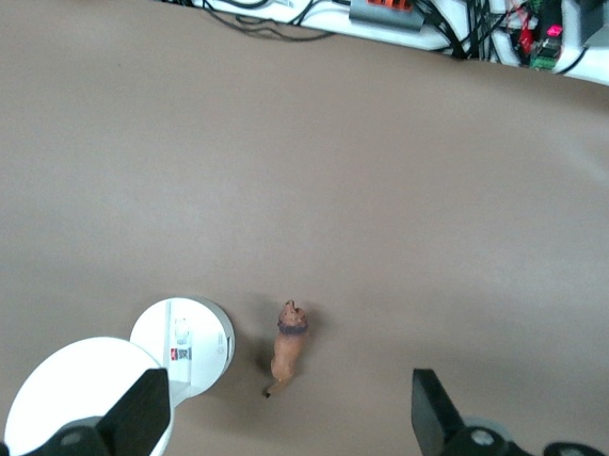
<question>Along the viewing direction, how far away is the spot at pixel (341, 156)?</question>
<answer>52.1 centimeters</answer>
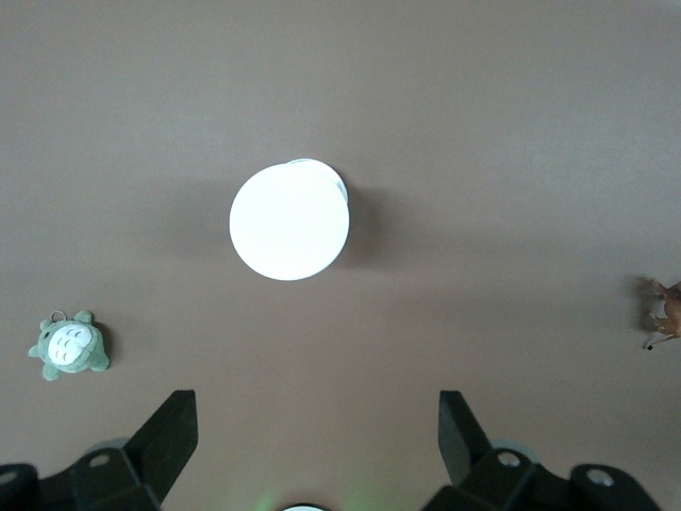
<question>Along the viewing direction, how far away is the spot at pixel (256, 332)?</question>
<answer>65.7 centimeters</answer>
